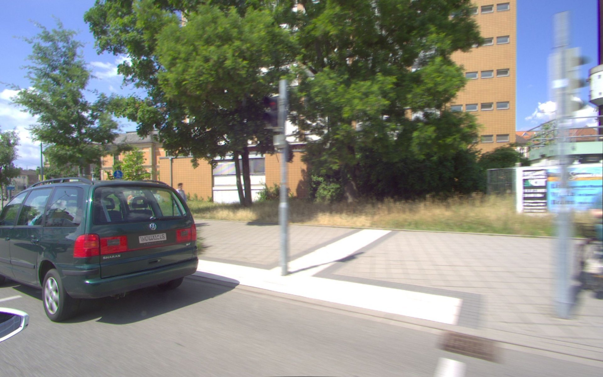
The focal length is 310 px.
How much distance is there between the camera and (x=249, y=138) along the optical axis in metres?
12.5

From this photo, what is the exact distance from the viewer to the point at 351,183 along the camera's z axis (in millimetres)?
17689

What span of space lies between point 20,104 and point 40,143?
136 centimetres

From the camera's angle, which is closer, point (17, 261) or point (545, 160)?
point (17, 261)

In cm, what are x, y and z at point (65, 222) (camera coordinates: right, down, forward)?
(-297, 34, 387)

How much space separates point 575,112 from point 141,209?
664 centimetres

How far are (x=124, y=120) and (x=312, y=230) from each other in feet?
23.4

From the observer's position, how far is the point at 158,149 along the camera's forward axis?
6062 centimetres

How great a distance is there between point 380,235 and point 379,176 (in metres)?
14.2

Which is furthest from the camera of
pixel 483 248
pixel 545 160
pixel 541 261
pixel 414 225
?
pixel 545 160

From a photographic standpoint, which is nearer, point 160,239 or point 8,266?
point 160,239

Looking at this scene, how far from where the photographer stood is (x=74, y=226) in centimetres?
391

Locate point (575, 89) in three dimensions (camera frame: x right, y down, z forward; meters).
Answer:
(3.31, -1.22, 3.73)

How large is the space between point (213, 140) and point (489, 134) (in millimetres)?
33007

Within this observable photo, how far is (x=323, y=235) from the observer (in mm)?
9812

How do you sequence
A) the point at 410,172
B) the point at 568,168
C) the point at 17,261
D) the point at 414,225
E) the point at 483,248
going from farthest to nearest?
the point at 410,172, the point at 414,225, the point at 483,248, the point at 17,261, the point at 568,168

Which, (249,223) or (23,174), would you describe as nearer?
(249,223)

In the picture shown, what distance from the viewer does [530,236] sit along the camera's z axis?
858 cm

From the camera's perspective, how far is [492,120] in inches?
1405

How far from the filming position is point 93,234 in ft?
11.0

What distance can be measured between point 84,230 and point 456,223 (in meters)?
10.0

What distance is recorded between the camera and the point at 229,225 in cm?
1284

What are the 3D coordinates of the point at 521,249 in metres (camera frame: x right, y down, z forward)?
(5.07, 1.23, 7.13)
